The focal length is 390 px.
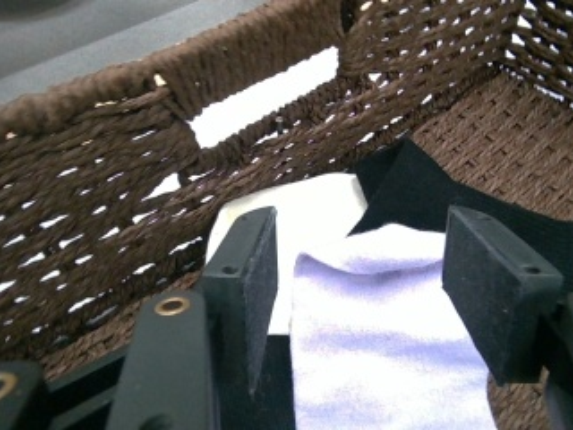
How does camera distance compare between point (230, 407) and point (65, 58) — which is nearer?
point (230, 407)

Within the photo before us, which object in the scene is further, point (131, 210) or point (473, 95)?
point (473, 95)

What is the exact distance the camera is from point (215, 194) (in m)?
0.185

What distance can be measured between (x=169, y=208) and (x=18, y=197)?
0.054 metres

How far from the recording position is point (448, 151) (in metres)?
0.235

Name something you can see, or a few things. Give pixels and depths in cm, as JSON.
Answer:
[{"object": "black cloth", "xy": [425, 189], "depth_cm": 16.1}, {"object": "lilac cloth", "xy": [380, 341], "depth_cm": 15.2}, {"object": "white cloth", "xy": [317, 203], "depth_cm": 20.1}]

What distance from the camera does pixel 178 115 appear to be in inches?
5.89

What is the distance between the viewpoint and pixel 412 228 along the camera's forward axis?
15.6 cm

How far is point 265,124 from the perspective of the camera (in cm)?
18.5

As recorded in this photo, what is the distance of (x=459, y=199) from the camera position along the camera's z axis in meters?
0.169

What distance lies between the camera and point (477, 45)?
9.28 inches

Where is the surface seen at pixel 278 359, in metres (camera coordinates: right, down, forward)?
(-0.003, 0.063, 0.170)

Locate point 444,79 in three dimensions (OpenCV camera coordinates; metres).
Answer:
(0.101, -0.086, 0.239)

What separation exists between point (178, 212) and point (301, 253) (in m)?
0.063

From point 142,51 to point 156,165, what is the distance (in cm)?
139.4

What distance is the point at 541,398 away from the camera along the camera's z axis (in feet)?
0.525

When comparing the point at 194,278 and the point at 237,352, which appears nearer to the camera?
the point at 237,352

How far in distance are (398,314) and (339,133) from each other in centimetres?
10.3
